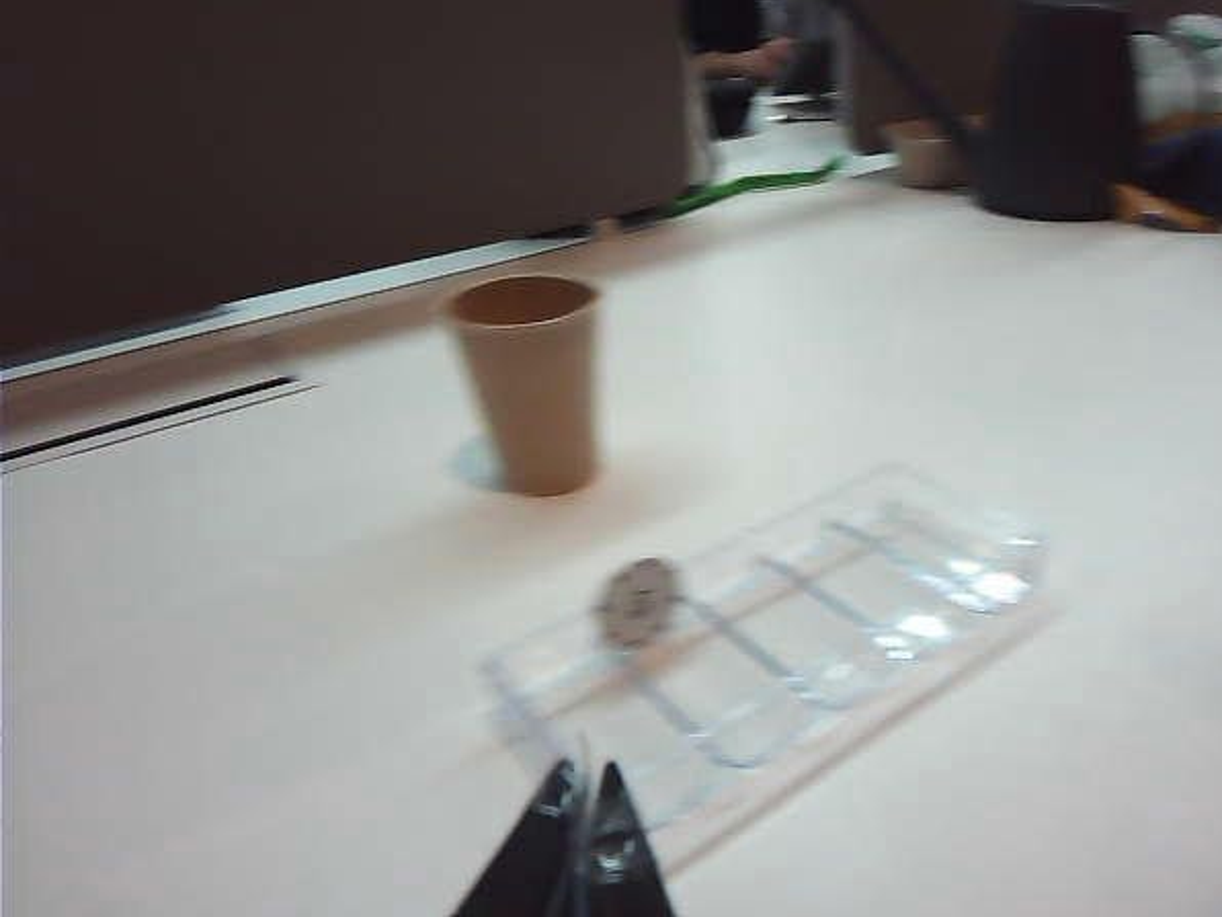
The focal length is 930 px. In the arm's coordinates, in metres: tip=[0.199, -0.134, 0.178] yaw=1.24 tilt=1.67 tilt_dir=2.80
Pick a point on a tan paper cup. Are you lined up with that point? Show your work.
Tan paper cup: at (525, 333)
Where the gripper would land, going straight down: below the image
Offset right in the image ≈ -0.061 m
Offset up in the image ≈ 0.309 m
Image right, in the arm's axes = (cos(yaw), sin(yaw)) = (cos(1.24), sin(1.24)) = (0.325, 0.946)
Image up, in the arm's axes = (-sin(yaw), cos(yaw)) = (-0.946, 0.325)
Move = offset right × image right + offset up × image up = -0.061 × (0.325, 0.946) + 0.309 × (-0.946, 0.325) = (-0.312, 0.043) m
New position = tip + move = (0.199, -0.134) + (-0.312, 0.043) = (-0.113, -0.091) m
Distance to move = √((-0.312)² + 0.043²) = 0.315 m
Lined up (within 0.02 m)? 0.315 ≥ 0.02, so no
